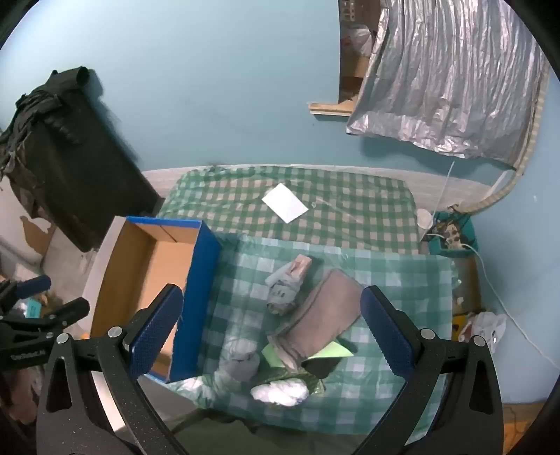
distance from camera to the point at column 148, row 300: 0.435 m
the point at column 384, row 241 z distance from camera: 0.773 m
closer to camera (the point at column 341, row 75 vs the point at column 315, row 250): the point at column 315, row 250
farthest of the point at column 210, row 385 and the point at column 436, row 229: the point at column 436, row 229
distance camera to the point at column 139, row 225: 0.459 m
